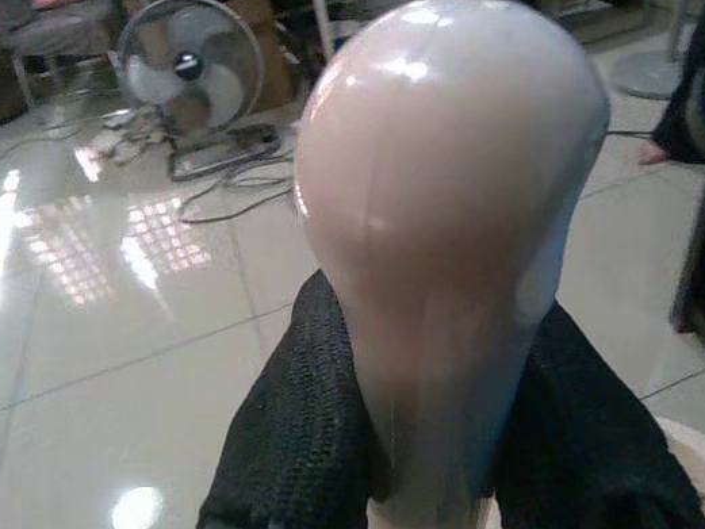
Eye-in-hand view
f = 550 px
By my estimate, the spot at (x=525, y=117) is 65 millimetres from the camera.
By my estimate, the spot at (x=533, y=87) is 66 millimetres from the camera.
By my estimate, the spot at (x=176, y=245) is 1423 millimetres from the camera.
By my estimate, the spot at (x=39, y=376) is 1144 millimetres from the camera.
By my estimate, the spot at (x=34, y=432) is 1031 millimetres from the camera.
By my estimate, the spot at (x=525, y=169) is 66 millimetres from the camera.
The distance from the camera to the spot at (x=336, y=353) is 67 millimetres.
